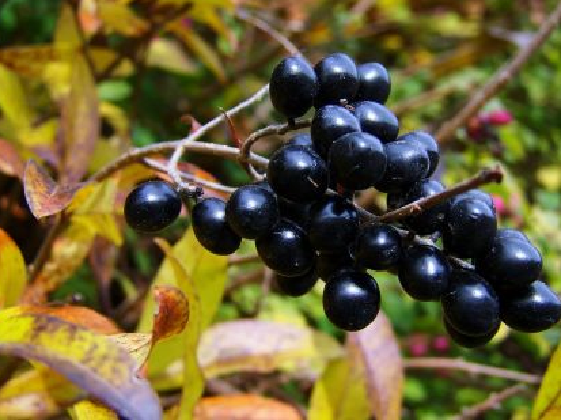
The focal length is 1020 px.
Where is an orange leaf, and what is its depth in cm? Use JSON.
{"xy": [45, 192], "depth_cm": 13.6}
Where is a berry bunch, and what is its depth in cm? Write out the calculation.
Pixel: (353, 237)
Edges: (141, 184), (557, 306)
Size in the image = sqrt((557 - 141)**2 + (306 - 184)**2) = 434 px
True size ~ 5.2 cm
Depth = focal length * true size / size in the image = 1020 * 5.2 / 434 = 12.2 cm
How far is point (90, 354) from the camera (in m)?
0.109
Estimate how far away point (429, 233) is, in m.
0.124
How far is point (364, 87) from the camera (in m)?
0.134
